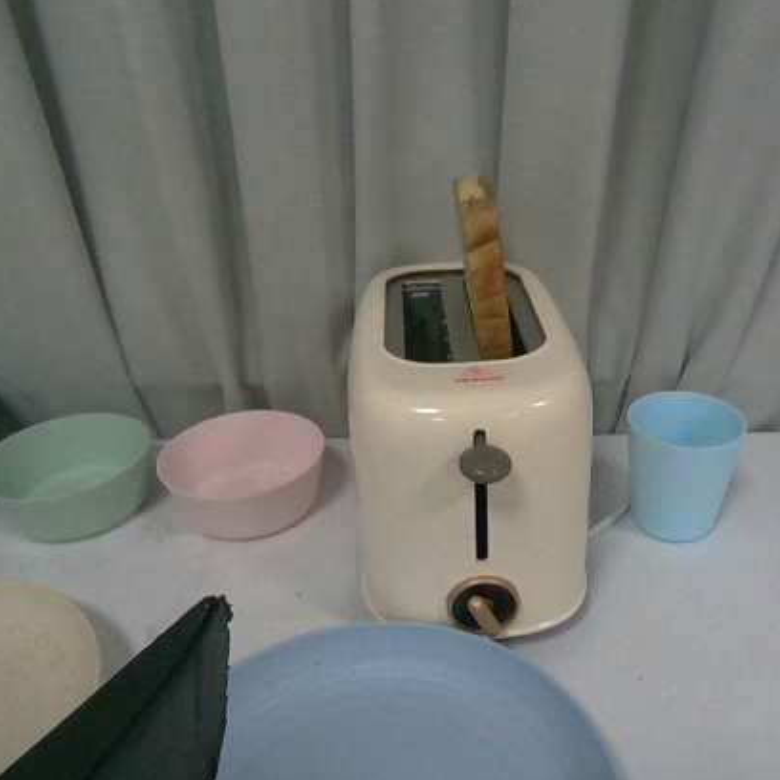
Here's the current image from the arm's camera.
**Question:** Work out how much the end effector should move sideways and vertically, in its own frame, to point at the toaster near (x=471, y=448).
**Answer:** right: 0.2 cm, then down: 11.8 cm

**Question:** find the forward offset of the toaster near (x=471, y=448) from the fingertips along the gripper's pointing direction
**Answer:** 23.1 cm

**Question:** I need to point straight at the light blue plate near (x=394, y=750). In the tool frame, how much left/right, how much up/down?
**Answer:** left: 3.5 cm, then down: 25.4 cm

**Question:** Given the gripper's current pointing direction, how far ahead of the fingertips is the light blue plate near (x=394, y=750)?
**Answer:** 16.8 cm

